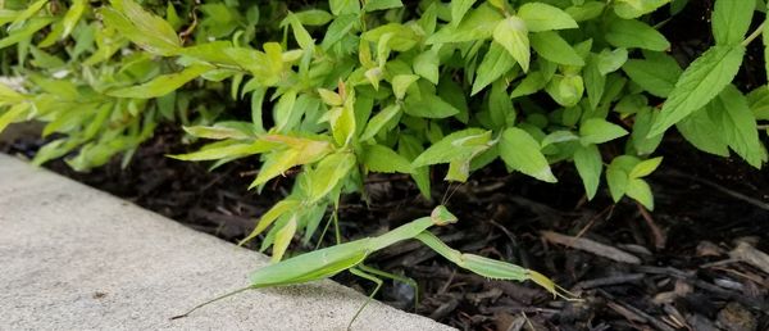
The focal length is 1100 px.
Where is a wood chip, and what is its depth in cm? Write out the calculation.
Pixel: (591, 246)
Endpoints: (541, 232), (640, 261)
Size in pixels = sqrt((640 - 541)**2 + (261 - 232)**2) = 103 px
True size ~ 4.3 cm
Depth = focal length * true size / size in pixels = 1100 * 4.3 / 103 = 45.9 cm
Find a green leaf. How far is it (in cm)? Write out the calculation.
Pixel: (227, 150)
Endpoints: (168, 155), (274, 145)
Size in pixels = sqrt((274 - 168)**2 + (155 - 145)**2) = 106 px
True size ~ 3.9 cm
Depth = focal length * true size / size in pixels = 1100 * 3.9 / 106 = 40.5 cm
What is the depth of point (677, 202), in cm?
47.9
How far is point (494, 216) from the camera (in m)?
0.487
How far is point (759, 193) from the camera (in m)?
0.458
